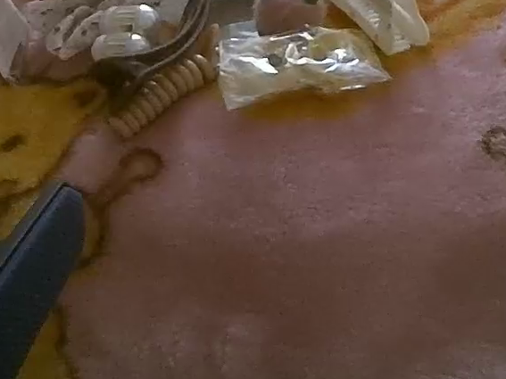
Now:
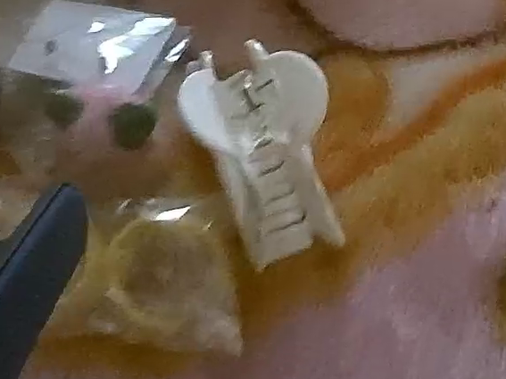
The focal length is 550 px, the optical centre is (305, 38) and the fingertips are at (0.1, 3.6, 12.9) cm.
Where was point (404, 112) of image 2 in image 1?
out of view
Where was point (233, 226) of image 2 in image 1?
[370, 40]
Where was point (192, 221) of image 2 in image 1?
[350, 34]
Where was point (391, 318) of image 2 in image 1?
[460, 70]
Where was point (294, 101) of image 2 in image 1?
out of view
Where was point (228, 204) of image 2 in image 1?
[364, 32]
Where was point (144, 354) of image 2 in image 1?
[330, 100]
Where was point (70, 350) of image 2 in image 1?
[289, 103]
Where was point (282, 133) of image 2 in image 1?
out of view
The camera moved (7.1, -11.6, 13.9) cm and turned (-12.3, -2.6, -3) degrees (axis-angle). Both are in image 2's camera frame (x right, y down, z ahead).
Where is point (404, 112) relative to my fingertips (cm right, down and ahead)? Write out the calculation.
In image 1: out of view, so can't triangulate
Depth ~ 17.9 cm
Right of the camera = (x - centre x) * depth / focal length = (404 - 305) * 17.9 / 550 = 3.2 cm
Down from the camera = (y - centre y) * depth / focal length = (112 - 38) * 17.9 / 550 = 2.4 cm
Offset = (right, down, depth) - fingertips = (3.2, 2.4, 17.9) - (0.1, 3.6, 12.9) = (3.1, -1.2, 5.0) cm
If I closed now, would that point be between the fingertips? no
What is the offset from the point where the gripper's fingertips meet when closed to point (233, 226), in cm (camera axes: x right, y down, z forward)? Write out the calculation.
In image 1: (370, 40)
Lens distortion: small
Corrected for the turn = (370, 40) rotated by (12.3, 2.6, 3) degrees = (400, -76)
Parallax in y = -76 - 226 = -302 px
Pixels from centre = -76 - 38 = -114 px
Depth = (focal length * move down - pixels from centre * move ahead) / parallax = (550 * (-11.6) - (-114) * 13.9) / (-302) = (-6380 - (-1584.6)) / (-302) = -4795.4 / (-302) = 15.9 cm
Right of the camera ~ -2.2 cm
Down from the camera ~ 5.7 cm
Offset = (right, down, depth) - fingertips = (-2.2, 5.7, 15.9) - (0.1, 3.6, 12.9) = (-2.3, 2.1, 3.0) cm
If I closed now, would that point be between the fingertips? no
